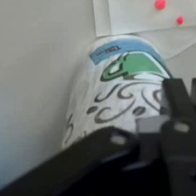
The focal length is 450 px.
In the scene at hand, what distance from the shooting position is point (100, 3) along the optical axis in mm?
272

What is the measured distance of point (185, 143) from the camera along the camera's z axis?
0.404 ft

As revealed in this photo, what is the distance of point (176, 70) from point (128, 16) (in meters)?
0.05

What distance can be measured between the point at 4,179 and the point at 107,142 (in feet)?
0.80

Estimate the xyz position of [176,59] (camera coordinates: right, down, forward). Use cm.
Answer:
(5.3, -2.6, 29.9)

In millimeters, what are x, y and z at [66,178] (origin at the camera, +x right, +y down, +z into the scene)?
(-7, 19, 108)

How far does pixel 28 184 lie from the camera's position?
10.6 centimetres

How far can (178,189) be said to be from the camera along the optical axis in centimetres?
9.7

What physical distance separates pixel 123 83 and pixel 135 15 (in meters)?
0.07

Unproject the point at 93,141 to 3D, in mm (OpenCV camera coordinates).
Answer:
(-1, 12, 122)

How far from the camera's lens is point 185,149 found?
0.394 feet

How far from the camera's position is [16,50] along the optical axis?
0.29m

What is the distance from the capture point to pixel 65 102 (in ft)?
1.03

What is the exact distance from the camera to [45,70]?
0.973 feet

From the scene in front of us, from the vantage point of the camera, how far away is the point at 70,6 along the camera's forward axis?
27.2 centimetres

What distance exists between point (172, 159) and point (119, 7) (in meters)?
0.18
